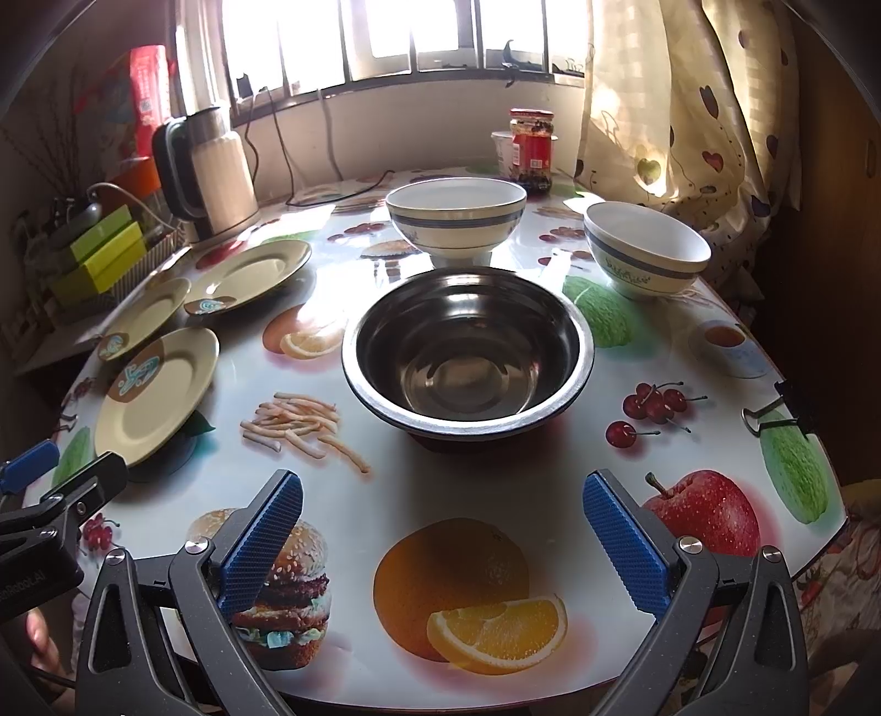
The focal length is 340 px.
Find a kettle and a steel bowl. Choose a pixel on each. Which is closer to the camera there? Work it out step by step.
Kettle: pixel (206, 182), depth ≈ 36.8 cm
Steel bowl: pixel (460, 354), depth ≈ 20.6 cm
Compare the depths: 20.6 < 36.8
Closer: steel bowl
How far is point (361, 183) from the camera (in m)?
0.565
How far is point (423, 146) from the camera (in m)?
0.595
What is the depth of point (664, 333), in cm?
21.3
